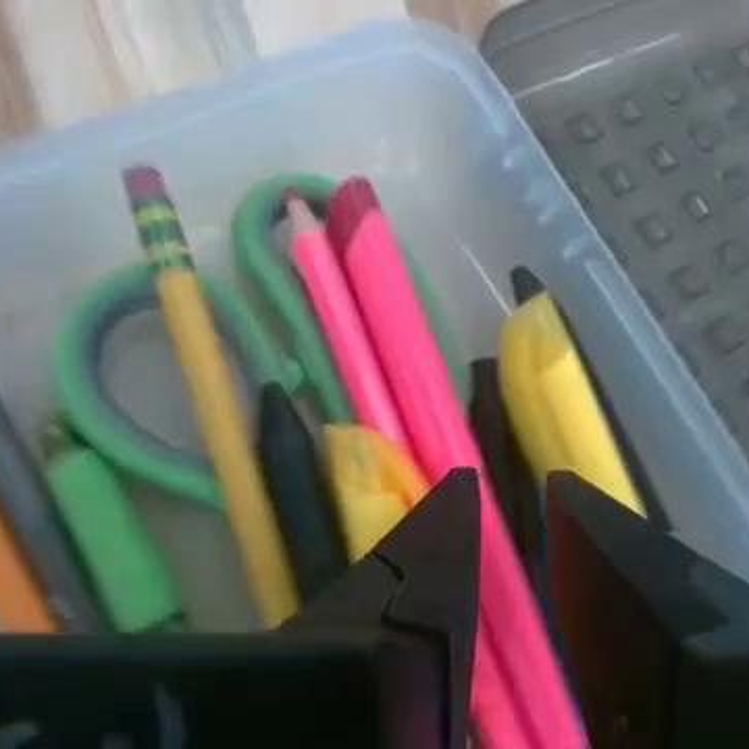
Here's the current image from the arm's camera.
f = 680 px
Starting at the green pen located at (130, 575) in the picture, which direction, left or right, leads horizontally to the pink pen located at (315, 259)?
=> right
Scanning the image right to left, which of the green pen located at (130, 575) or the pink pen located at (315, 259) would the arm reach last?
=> the green pen
